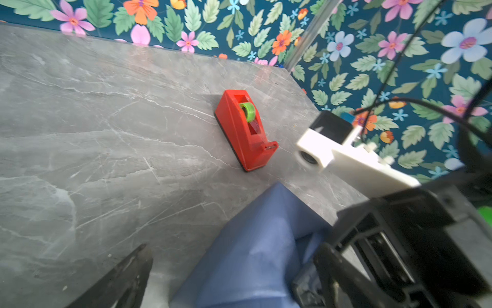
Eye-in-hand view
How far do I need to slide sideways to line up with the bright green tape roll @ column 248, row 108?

right by 2.9 cm

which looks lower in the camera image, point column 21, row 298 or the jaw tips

point column 21, row 298

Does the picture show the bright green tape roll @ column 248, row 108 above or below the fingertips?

above

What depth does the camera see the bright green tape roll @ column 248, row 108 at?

33.6 cm

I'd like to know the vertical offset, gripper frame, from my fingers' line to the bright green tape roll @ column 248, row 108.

up by 1.5 cm

